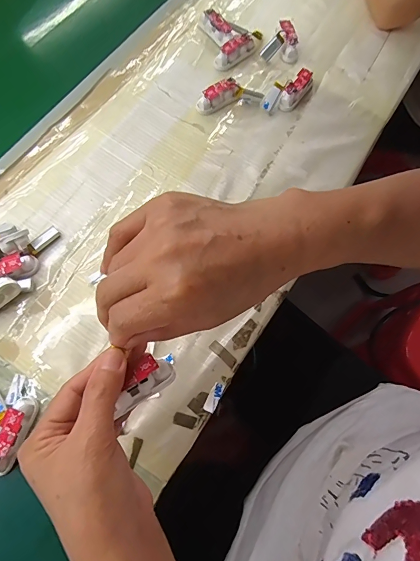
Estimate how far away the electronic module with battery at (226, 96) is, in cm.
44.0
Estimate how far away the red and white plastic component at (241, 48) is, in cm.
46.6
